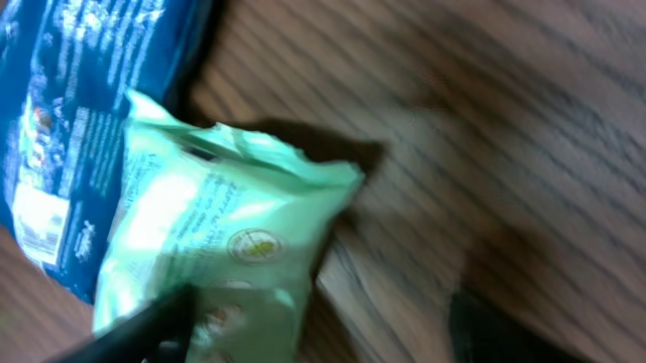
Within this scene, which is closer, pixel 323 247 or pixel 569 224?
pixel 569 224

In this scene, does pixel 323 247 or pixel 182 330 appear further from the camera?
pixel 323 247

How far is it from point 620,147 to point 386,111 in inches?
2.40

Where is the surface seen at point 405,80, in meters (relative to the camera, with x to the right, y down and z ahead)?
(0.025, -0.030, 0.098)

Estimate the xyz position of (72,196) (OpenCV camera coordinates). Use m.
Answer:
(-0.090, 0.006, 0.118)

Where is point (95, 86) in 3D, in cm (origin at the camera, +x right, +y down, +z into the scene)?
(-7.6, -3.2, 11.0)

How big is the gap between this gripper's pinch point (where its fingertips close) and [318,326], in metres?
0.04

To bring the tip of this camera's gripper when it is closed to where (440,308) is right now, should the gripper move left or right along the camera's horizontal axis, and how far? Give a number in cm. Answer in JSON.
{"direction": "right", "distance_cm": 4.0}

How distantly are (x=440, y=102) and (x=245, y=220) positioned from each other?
0.213 feet

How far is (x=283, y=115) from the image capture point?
11.3cm

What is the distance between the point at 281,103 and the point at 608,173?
0.10 m

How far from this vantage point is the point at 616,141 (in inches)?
3.29

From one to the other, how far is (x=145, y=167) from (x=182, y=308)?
41 mm

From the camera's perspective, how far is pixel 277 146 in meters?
0.09

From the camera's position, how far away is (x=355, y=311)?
11.7cm

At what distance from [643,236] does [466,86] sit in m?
0.06

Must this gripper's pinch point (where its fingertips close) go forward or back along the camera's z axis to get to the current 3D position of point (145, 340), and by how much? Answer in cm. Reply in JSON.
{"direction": "back", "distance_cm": 2.9}

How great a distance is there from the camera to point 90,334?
173 mm

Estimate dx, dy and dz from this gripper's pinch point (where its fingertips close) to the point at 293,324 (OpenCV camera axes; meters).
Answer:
(-0.008, 0.009, 0.004)

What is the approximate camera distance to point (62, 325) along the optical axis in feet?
0.59

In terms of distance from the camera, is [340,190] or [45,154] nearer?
[340,190]

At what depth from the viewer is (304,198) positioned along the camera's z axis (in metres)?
0.09

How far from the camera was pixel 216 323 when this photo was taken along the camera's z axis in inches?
3.48

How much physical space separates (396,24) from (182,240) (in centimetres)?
8.6

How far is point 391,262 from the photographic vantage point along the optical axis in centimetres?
11.0
